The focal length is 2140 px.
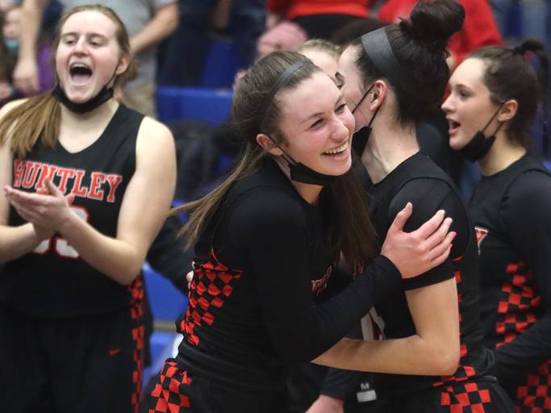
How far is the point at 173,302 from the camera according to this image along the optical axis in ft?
35.0

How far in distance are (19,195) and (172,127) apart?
19.1ft

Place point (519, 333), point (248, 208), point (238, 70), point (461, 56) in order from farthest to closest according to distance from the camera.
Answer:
point (238, 70)
point (461, 56)
point (519, 333)
point (248, 208)

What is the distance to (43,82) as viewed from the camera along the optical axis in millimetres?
12279

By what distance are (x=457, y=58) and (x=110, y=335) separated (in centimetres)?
367

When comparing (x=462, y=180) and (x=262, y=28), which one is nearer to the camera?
(x=462, y=180)

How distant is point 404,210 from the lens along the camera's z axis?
480cm

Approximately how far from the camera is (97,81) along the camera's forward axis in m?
6.61

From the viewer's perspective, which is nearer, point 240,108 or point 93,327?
point 240,108

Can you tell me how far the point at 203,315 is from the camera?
16.3 ft

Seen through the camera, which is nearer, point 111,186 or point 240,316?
point 240,316

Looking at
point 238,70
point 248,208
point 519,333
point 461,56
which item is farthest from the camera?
point 238,70

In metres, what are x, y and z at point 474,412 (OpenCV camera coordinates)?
(0.47, 0.49, 5.06)

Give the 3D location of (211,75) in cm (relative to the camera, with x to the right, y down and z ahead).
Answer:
(-42, -85, 1392)

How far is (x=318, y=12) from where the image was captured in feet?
34.7

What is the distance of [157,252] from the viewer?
25.0ft

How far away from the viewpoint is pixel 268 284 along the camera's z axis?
4.60 m

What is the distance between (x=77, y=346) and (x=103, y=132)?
2.17ft

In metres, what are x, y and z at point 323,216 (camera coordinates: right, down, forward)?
(0.12, 0.02, 5.12)

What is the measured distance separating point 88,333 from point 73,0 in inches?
210

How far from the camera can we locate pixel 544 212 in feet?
19.6

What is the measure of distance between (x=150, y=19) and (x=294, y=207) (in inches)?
282

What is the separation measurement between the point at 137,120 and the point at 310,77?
1.93 m
